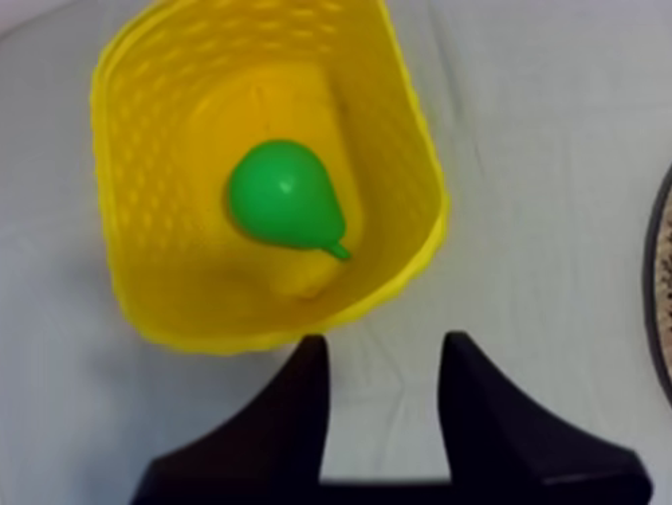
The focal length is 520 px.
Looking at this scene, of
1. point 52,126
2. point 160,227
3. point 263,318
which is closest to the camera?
point 263,318

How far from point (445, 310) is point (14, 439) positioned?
0.406 metres

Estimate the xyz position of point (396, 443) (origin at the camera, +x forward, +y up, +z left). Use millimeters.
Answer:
(359, -139, -43)

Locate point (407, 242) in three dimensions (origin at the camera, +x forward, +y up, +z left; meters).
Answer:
(0.289, 0.006, -0.040)

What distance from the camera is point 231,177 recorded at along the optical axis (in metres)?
0.333

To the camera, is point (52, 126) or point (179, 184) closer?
point (179, 184)

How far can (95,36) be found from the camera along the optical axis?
1.427ft

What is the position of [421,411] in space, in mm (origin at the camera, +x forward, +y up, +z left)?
(360, -115, -61)

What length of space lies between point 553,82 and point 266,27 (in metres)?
0.231

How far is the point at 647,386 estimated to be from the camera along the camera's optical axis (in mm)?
340

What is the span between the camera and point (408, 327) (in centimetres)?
37.0

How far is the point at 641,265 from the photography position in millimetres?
353

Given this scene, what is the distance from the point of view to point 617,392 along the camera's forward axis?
0.343m

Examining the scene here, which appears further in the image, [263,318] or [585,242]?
[585,242]

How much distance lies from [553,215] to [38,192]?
1.455 feet

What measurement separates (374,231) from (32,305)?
12.20 inches

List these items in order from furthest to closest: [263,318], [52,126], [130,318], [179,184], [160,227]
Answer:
[52,126], [179,184], [160,227], [263,318], [130,318]

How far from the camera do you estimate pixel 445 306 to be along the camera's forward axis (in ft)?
1.209

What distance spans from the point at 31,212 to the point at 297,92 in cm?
26.7

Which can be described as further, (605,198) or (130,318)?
(605,198)

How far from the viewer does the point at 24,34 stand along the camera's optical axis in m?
0.448

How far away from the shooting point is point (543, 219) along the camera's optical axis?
36.8cm

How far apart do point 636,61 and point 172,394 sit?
0.478 metres
